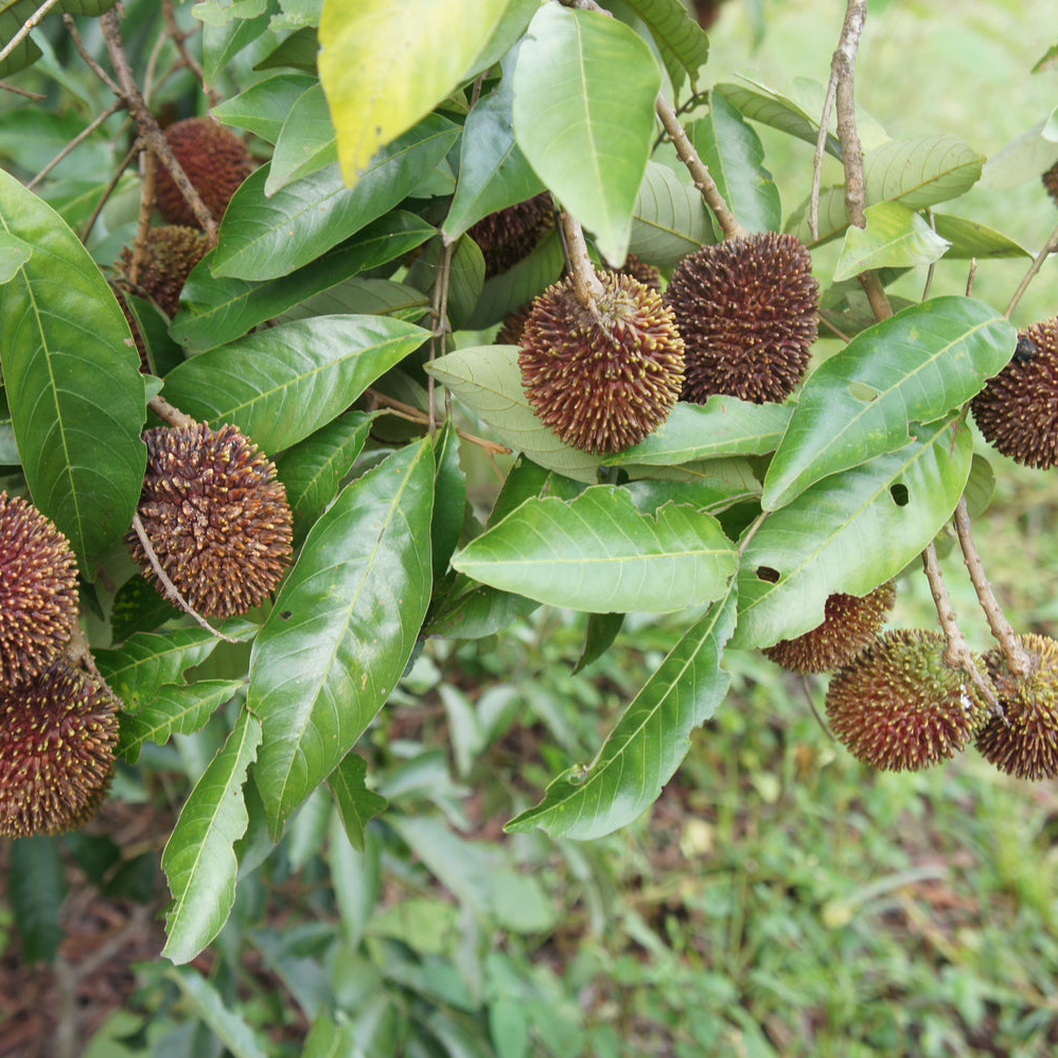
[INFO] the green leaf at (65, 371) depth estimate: 31.4cm.
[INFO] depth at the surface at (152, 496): 32.7cm.
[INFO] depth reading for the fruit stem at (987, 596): 35.4cm.
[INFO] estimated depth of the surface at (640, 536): 31.4cm.
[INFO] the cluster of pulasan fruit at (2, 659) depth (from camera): 31.0cm.
